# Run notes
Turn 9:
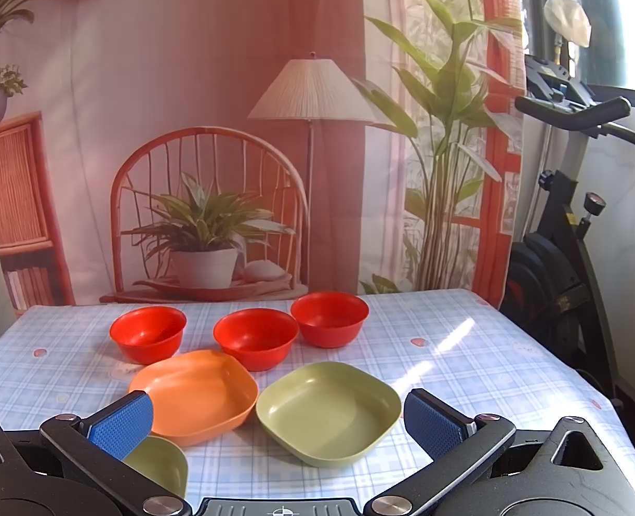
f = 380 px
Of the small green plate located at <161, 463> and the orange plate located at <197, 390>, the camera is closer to the small green plate.
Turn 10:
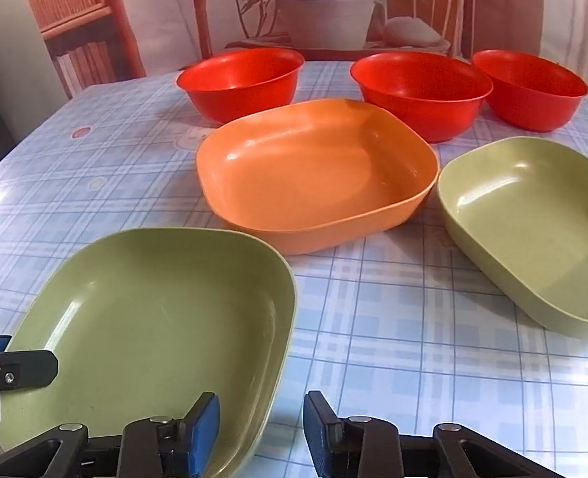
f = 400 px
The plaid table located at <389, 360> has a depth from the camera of 189mm.
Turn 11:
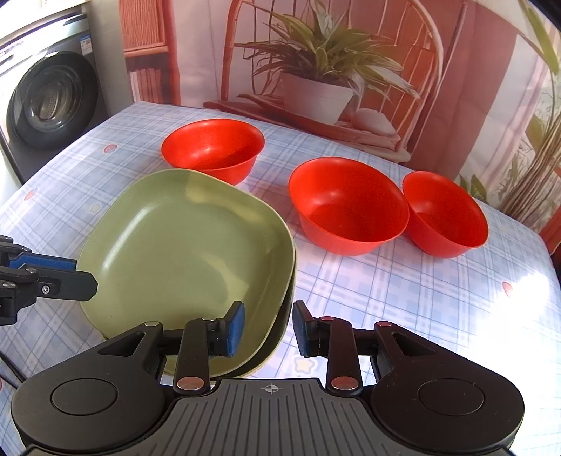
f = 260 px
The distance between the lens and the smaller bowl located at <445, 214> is 276mm.
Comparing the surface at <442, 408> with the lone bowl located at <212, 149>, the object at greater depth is the lone bowl located at <212, 149>.
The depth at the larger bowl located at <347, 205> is 284mm.
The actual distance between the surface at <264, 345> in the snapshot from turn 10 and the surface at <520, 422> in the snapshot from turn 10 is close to 126mm.
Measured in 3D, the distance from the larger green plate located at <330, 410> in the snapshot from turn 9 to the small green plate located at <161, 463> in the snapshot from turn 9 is 209mm.
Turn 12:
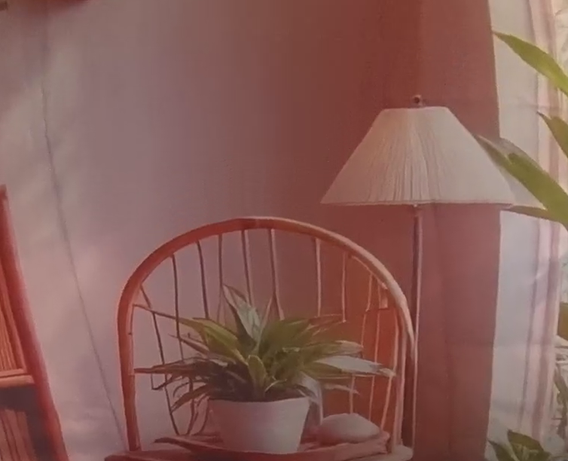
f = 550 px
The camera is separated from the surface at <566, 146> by 677mm.
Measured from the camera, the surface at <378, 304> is 741mm away.
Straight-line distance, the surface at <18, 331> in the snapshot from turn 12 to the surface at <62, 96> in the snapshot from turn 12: 358mm.
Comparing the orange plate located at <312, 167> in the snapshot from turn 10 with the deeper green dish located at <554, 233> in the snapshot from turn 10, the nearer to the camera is the deeper green dish.
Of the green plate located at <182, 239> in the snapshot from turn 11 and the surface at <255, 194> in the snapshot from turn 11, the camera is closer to the green plate located at <182, 239> in the snapshot from turn 11.
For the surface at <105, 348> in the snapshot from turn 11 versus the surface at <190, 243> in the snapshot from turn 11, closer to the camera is the surface at <105, 348> in the snapshot from turn 11.
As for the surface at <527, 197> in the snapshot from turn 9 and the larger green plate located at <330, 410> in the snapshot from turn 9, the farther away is the surface at <527, 197> in the snapshot from turn 9.
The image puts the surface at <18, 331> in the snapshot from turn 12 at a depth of 790mm.
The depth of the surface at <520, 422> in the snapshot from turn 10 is 155mm.
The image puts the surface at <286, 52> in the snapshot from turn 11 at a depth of 401mm.
